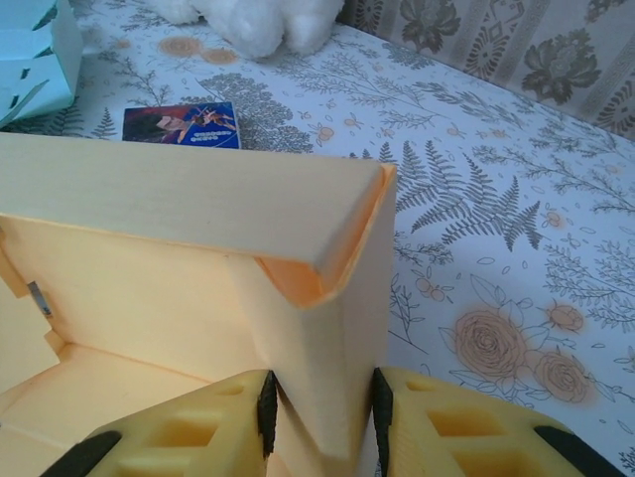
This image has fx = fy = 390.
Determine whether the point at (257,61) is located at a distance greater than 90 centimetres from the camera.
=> no
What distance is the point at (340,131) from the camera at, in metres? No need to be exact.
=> 0.32 metres
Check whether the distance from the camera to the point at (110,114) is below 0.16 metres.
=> no
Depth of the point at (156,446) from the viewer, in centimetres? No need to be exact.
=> 6 centimetres
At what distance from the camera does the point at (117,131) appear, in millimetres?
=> 290 millimetres
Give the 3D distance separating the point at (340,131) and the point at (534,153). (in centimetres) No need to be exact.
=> 17 centimetres
